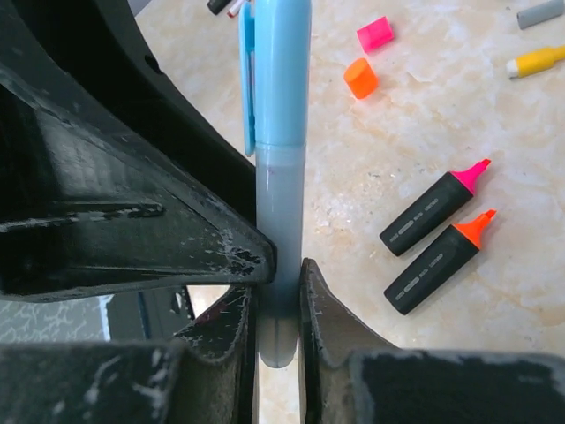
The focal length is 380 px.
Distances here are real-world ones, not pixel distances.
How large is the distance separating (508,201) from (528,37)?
0.456 feet

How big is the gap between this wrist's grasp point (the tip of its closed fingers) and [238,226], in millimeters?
51

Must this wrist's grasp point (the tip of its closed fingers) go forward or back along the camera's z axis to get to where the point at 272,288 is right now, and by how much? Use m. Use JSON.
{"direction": "back", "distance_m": 0.037}

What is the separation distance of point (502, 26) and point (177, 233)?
338 millimetres

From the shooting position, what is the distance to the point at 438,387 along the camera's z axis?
3.2 centimetres

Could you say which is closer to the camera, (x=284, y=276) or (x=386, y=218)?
(x=284, y=276)

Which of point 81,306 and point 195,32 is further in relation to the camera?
point 195,32

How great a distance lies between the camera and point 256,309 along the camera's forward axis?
0.305 feet

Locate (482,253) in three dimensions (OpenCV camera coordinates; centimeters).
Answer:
(14.6, 3.1, 27.3)

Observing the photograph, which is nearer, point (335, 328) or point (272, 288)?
point (335, 328)

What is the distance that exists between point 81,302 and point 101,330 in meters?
0.058

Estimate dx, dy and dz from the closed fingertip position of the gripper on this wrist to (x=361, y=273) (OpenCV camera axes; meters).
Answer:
(0.066, 0.030, 0.168)

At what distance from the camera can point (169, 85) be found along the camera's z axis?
5.61 inches

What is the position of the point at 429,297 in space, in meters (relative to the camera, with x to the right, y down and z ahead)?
(0.111, 0.064, 0.284)

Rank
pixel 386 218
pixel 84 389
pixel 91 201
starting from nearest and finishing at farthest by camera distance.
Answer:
pixel 84 389
pixel 91 201
pixel 386 218

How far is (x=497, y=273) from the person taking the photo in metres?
0.264

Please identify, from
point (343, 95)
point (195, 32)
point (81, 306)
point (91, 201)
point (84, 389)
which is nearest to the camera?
point (84, 389)

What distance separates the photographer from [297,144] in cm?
10.3

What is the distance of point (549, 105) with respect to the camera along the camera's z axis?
0.907 feet

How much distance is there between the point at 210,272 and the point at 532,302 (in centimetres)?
23.8

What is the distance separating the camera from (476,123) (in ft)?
0.990

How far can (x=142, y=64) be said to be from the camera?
0.136 metres

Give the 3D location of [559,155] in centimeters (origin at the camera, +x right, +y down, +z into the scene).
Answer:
(19.7, -4.0, 26.4)

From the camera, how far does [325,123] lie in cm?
38.0

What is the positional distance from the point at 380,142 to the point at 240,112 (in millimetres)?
183

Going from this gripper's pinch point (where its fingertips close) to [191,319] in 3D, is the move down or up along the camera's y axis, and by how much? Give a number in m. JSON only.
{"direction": "down", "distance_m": 0.090}

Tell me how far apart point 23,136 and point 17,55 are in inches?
0.82
